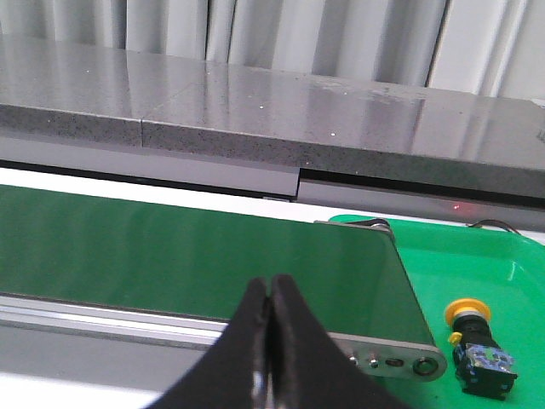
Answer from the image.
viewer distance to the green tray at (453, 262): 0.50 m
TCP lateral offset to the green tray at (453, 262): 0.21 m to the right
